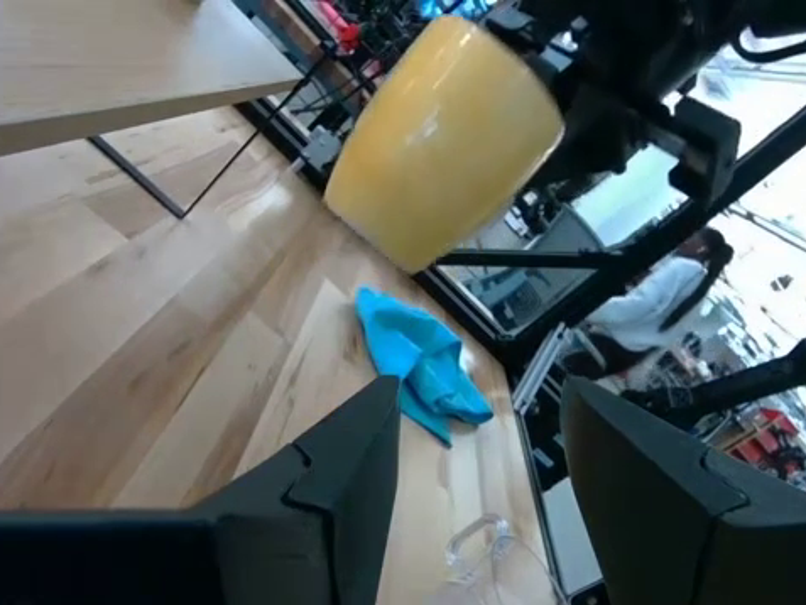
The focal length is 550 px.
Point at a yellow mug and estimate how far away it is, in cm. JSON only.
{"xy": [457, 136], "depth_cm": 23.7}
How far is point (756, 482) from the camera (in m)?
0.065
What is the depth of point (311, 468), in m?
0.068
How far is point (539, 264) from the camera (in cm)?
78.2
